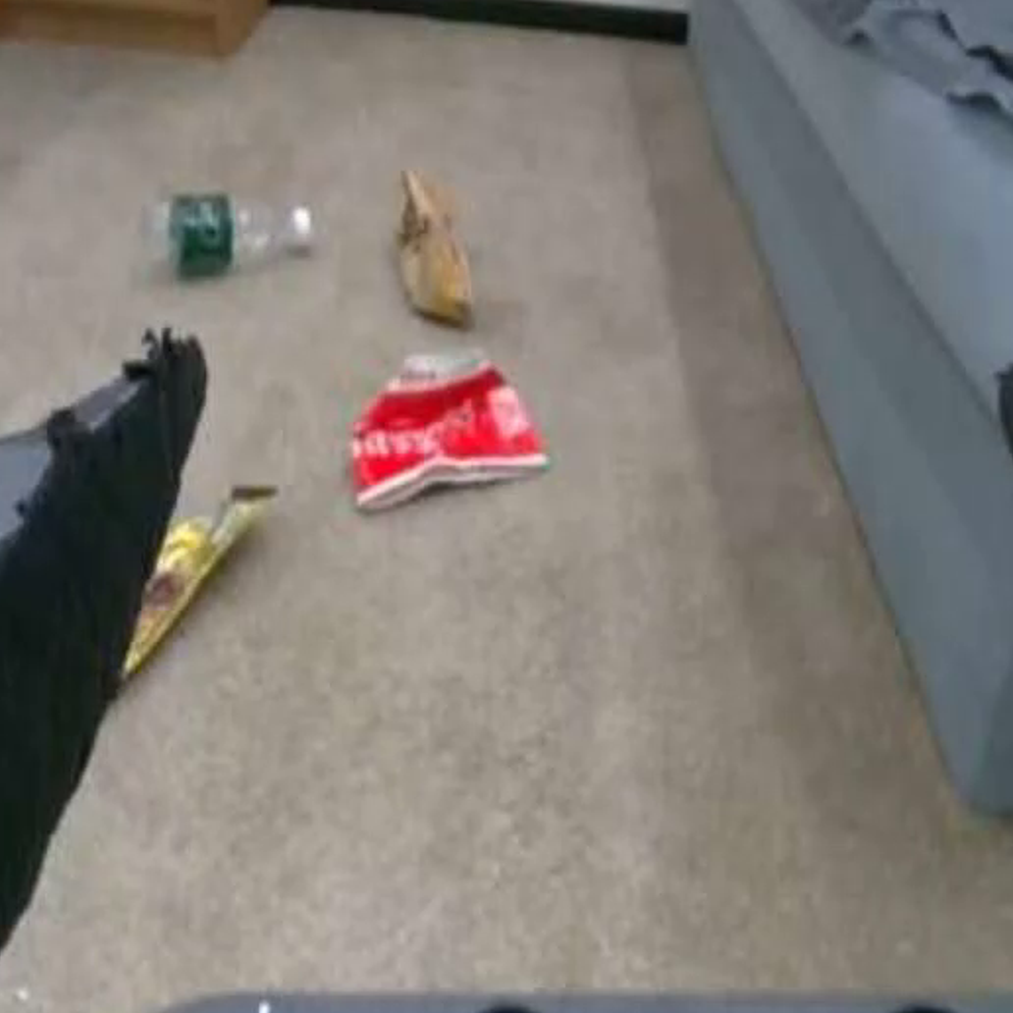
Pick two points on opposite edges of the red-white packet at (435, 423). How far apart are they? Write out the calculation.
Physical span ≈ 15.4 cm
Edges: (351, 442), (521, 404)
Span in pixels = √((521 − 351)² + (442 − 404)²) = 174 px
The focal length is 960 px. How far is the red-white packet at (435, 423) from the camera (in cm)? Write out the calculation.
Distance = focal length × physical span ÷ span in pixels = 960 × 15.4 ÷ 174 = 85.0 cm
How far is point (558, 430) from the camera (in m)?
0.883
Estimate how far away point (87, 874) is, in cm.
52.4
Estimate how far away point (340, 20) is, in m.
1.803
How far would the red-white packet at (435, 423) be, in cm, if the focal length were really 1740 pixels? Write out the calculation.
Distance = focal length × physical span ÷ span in pixels = 1740 × 15.4 ÷ 174 = 154.0 cm
